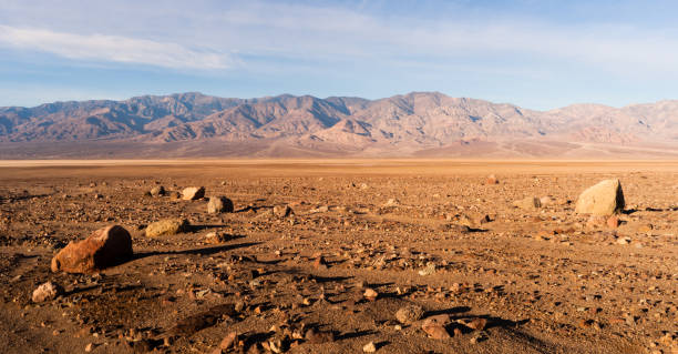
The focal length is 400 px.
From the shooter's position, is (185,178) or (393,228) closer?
(393,228)

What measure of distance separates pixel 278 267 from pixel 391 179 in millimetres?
25610

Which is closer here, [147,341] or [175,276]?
[147,341]

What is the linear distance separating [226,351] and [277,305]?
122 centimetres

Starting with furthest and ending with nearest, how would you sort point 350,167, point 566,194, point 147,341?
1. point 350,167
2. point 566,194
3. point 147,341

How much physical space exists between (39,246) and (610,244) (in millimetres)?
12866

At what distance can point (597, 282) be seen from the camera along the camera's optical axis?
6.44 metres

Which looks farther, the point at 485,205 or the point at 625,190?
the point at 625,190

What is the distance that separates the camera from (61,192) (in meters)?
21.8

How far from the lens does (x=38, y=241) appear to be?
941 centimetres

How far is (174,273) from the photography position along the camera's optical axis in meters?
6.97

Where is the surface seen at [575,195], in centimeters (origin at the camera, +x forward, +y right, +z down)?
(1892, 1125, 90)

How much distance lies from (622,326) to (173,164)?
71093 mm

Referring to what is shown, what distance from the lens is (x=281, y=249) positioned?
8.76 m

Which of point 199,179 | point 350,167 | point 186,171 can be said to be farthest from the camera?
point 350,167

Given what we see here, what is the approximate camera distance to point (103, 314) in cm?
541

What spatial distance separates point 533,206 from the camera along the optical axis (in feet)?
46.4

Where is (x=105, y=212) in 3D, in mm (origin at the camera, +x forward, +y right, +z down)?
(13867, -8128, 1236)

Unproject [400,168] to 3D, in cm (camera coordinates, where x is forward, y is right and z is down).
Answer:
(5453, 843, -121)

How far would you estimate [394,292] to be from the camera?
6.10 metres

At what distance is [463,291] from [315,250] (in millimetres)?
3552

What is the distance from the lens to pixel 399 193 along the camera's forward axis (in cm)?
2048

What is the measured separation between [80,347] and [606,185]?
46.3 ft
